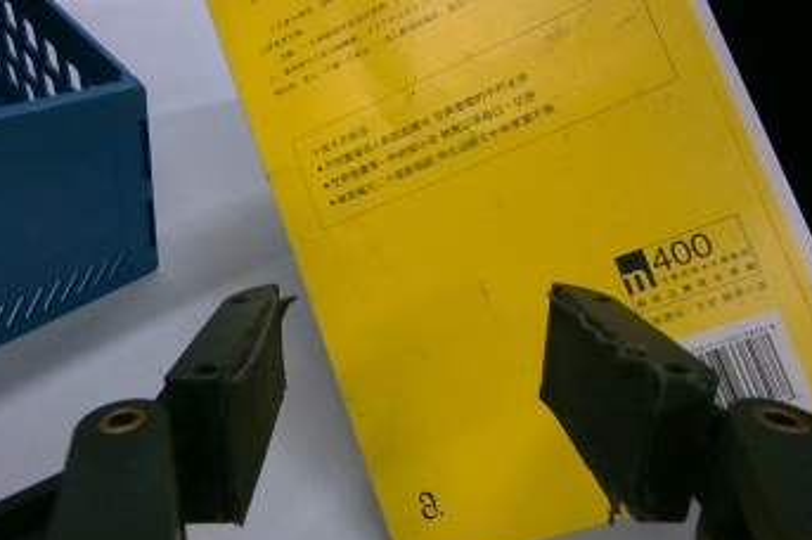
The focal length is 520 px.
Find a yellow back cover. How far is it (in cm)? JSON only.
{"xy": [500, 214], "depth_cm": 16.8}
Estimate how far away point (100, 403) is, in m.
0.182
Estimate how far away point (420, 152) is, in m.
0.175
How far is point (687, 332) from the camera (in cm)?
15.4
